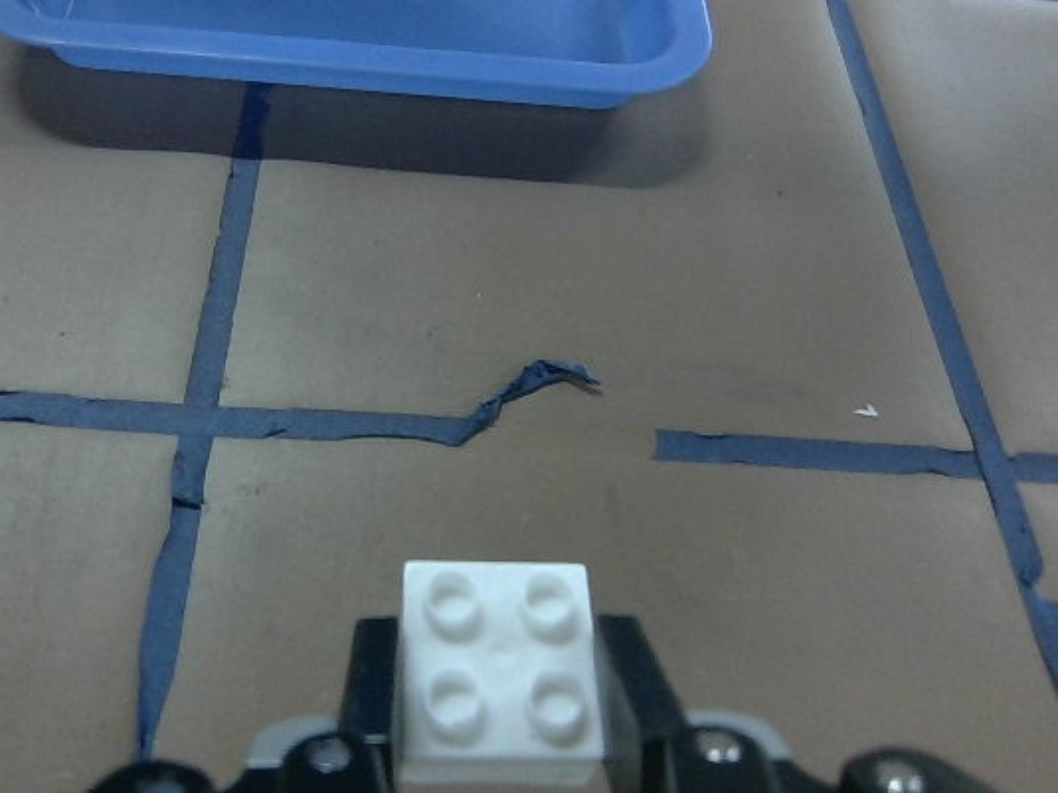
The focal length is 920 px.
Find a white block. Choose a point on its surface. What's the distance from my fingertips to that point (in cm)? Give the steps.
Where the fingertips would meet: at (496, 675), depth ≈ 16.0 cm
White block: at (497, 669), depth ≈ 14.4 cm
Ahead = object depth - fingertip depth = 14.4 - 16.0 = -1.6 cm
Right of the fingertips ≈ -0.1 cm
Down from the fingertips ≈ -0.7 cm
Distance = √(ahead² + right² + down²) = √((-1.6)² + (-0.1)² + (-0.7)²) = 1.7 cm
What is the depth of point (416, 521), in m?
0.257
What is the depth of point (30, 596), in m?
0.238
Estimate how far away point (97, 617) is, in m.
0.236
